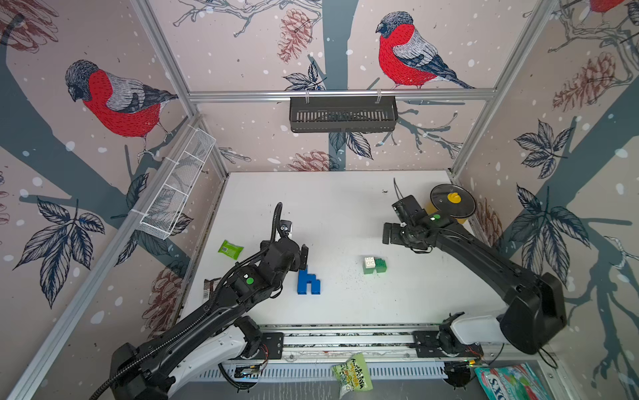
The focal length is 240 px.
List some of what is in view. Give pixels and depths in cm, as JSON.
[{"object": "white wire mesh basket", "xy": [158, 221], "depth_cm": 72.9}]
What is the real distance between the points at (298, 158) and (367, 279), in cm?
66.0
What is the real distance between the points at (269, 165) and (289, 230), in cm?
65.4
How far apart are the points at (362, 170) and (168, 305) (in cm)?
99.3
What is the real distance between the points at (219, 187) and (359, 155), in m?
0.733
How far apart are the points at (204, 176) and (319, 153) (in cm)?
54.6
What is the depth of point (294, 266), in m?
0.692
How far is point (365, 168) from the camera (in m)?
1.258
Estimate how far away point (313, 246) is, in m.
0.972
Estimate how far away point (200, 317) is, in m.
0.458
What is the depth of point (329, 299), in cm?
84.0
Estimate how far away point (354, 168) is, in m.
1.262
